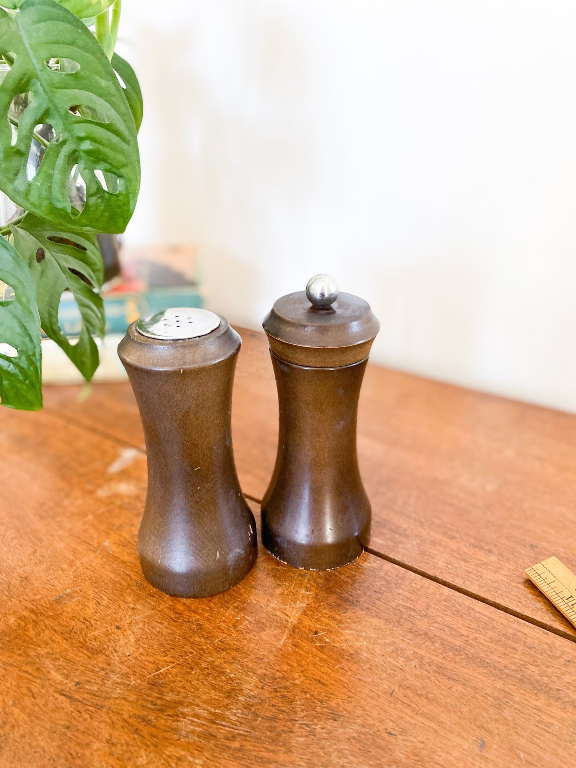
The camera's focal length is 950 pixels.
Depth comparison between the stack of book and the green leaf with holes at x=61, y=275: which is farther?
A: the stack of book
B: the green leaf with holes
A

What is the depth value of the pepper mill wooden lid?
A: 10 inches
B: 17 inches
B

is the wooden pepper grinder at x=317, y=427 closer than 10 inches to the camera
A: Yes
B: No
B

